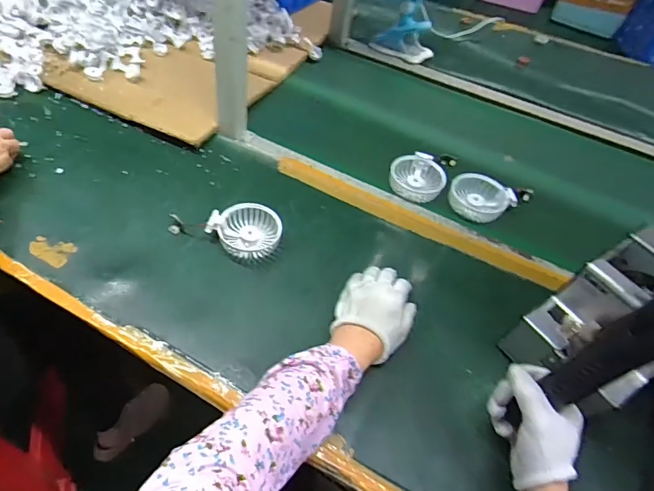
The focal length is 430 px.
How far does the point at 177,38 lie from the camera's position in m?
0.89

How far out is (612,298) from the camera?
1.547 feet

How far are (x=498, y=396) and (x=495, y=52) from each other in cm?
90.7

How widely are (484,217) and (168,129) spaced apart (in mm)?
531

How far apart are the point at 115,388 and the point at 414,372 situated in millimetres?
781

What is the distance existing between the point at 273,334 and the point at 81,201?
1.222 ft

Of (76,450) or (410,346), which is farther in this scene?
(76,450)

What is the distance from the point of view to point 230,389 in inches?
19.08

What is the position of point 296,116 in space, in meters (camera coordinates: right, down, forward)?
(-0.067, -0.270, 0.924)

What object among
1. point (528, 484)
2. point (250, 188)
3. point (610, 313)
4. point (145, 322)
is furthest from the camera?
point (250, 188)

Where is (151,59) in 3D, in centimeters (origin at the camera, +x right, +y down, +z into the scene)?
(-34.8, -36.3, 84.0)

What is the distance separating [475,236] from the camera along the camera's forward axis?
0.67 m

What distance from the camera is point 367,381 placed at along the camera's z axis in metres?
0.54

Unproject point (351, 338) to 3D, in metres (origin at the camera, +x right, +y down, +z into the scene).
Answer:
(0.028, 0.113, 0.525)

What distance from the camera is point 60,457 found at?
36.85 inches

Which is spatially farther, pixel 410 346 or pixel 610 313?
pixel 410 346

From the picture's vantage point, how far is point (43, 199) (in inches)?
24.92

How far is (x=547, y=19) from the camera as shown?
2003mm

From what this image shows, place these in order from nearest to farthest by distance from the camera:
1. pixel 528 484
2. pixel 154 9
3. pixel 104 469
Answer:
pixel 528 484
pixel 154 9
pixel 104 469

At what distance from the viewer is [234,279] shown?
23.44 inches

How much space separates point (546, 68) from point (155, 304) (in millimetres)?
1052

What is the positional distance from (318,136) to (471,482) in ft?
2.27

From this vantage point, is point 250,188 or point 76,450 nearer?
point 250,188
